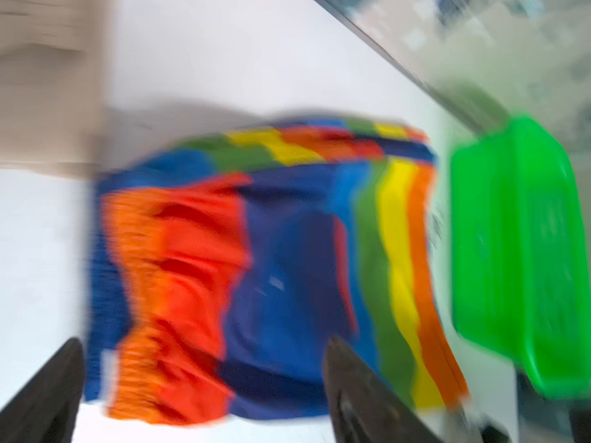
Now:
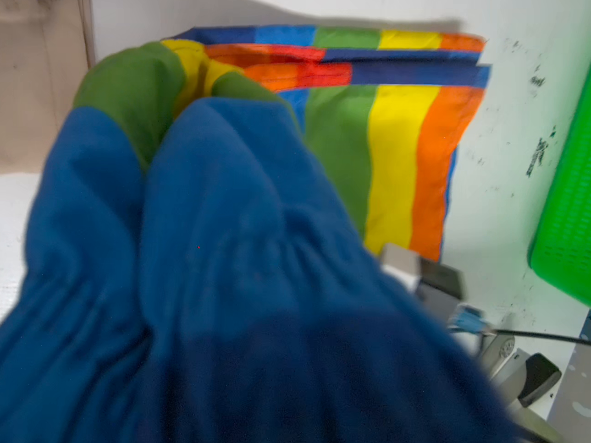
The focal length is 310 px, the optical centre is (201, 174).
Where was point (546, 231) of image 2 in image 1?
[460, 296]
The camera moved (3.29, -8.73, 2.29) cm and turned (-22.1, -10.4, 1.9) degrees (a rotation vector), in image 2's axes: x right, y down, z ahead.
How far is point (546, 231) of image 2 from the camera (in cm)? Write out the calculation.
Match in image 1: (460, 296)
Lens distortion: small, but non-square pixels can throw off triangulation
Depth ~ 40.9 cm
